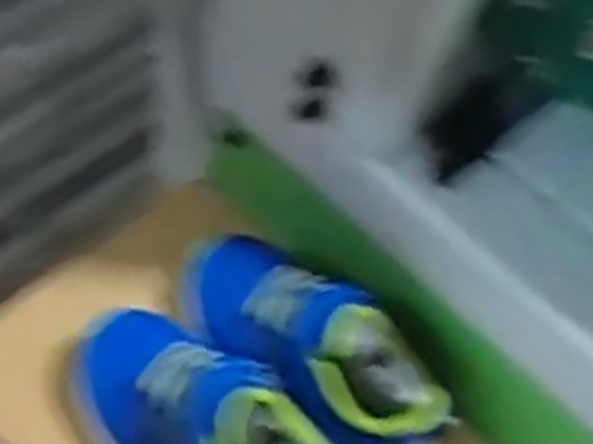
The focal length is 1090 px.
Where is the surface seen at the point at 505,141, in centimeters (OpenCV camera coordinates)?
(9.6, -3.7, 51.4)

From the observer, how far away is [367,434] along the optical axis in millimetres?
531

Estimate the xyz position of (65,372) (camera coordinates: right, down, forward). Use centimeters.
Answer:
(-11.8, 7.8, 54.9)

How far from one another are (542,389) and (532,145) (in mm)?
117

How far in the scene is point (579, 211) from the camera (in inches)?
20.39

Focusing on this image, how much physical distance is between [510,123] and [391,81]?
0.250ft

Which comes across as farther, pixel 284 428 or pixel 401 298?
pixel 401 298

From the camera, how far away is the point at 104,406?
527 millimetres

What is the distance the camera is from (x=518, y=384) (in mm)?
537

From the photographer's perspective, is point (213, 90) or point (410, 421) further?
point (213, 90)

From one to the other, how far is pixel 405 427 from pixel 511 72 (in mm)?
174

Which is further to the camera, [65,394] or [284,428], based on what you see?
[65,394]

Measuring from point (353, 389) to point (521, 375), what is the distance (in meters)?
0.082

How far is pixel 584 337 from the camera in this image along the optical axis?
52.8 cm

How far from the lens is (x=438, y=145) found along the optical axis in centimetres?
51.6

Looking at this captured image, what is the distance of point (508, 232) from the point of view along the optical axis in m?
0.522

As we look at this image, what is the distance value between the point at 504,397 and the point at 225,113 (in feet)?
0.665

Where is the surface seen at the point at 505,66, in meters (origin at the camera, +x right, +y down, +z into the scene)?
(0.098, -0.073, 0.522)

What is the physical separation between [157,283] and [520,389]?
205 millimetres

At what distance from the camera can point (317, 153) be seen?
527 millimetres

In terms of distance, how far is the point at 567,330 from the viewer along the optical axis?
1.734 feet
